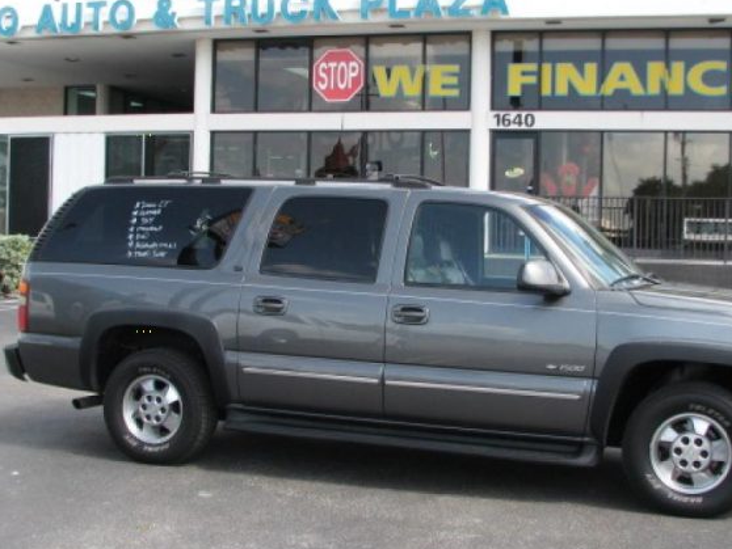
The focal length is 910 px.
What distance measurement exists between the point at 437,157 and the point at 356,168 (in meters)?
1.84

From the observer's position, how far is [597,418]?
519 centimetres

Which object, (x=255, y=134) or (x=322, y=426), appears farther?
(x=255, y=134)

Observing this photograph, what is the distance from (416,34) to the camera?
20.4m

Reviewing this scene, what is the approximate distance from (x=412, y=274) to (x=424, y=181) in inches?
32.2

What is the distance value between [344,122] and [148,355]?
14843mm

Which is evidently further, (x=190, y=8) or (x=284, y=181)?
(x=190, y=8)

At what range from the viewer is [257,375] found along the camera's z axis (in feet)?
19.3

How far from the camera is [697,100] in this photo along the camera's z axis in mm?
18677

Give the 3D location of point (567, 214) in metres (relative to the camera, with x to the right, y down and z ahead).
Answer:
(1.37, -0.41, 6.14)

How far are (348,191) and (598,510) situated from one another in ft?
8.35

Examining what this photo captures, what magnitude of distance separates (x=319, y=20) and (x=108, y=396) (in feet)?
48.8

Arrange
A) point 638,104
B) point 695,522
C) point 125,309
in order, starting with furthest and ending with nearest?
1. point 638,104
2. point 125,309
3. point 695,522

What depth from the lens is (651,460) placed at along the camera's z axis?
519 cm

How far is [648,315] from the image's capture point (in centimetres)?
516

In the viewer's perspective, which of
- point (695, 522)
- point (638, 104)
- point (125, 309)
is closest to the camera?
point (695, 522)

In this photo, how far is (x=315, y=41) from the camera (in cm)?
2098

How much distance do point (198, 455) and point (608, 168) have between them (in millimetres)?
14561

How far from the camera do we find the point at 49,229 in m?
6.74

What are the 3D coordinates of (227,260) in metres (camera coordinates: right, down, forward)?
(-0.92, -0.10, 6.11)

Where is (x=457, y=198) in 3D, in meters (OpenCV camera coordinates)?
(0.58, -0.48, 5.75)

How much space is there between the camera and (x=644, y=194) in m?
18.8

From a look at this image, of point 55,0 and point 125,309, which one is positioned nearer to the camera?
point 125,309
